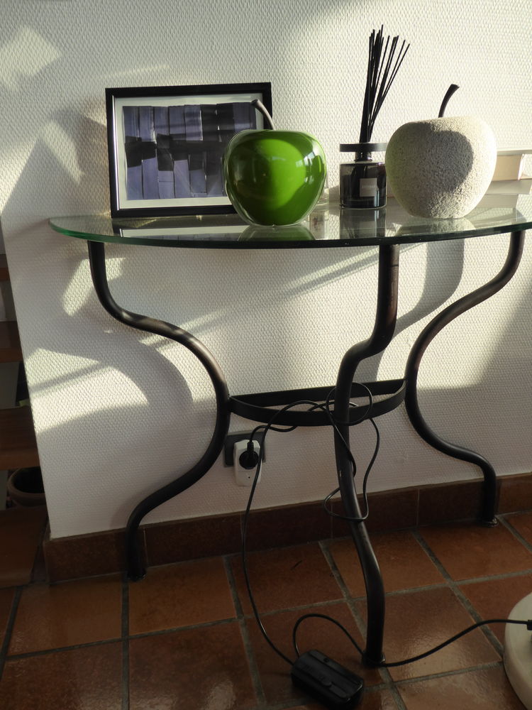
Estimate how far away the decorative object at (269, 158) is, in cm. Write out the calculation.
Opposite edges: (260, 100), (260, 226)
True size ≈ 18.0 cm
Apparent size = 226 - 100 = 126 px
Focal length ≈ 660 px
Distance from the camera = focal length * true size / apparent size = 660 * 18.0 / 126 = 94.3 cm
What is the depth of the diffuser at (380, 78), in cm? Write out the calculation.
Opposite edges: (382, 26), (355, 209)
True size ≈ 31.2 cm
Apparent size = sqrt((382 - 355)^2 + (209 - 26)^2) = 185 px
Distance from the camera = focal length * true size / apparent size = 660 * 31.2 / 185 = 111.3 cm
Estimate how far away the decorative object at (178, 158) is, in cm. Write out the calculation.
Opposite edges: (106, 112), (272, 112)
True size ≈ 28.2 cm
Apparent size = 272 - 106 = 166 px
Distance from the camera = focal length * true size / apparent size = 660 * 28.2 / 166 = 112.1 cm
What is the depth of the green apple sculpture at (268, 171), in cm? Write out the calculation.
Opposite edges: (258, 100), (258, 225)
True size ≈ 18.0 cm
Apparent size = 225 - 100 = 125 px
Distance from the camera = focal length * true size / apparent size = 660 * 18.0 / 125 = 95.0 cm
